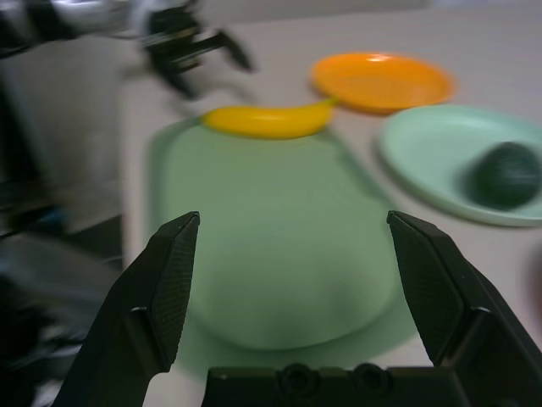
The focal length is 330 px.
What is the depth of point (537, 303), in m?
0.230
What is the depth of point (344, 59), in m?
0.520
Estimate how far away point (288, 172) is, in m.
0.342
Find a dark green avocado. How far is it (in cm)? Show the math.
Pixel: (505, 180)
Endpoints: (485, 156), (527, 202)
Size in the image = sqrt((527 - 485)^2 + (202 - 156)^2) = 62 px
Real size ≈ 5.0 cm
Depth = focal length * real size / size in the image = 330 * 5.0 / 62 = 26.6 cm
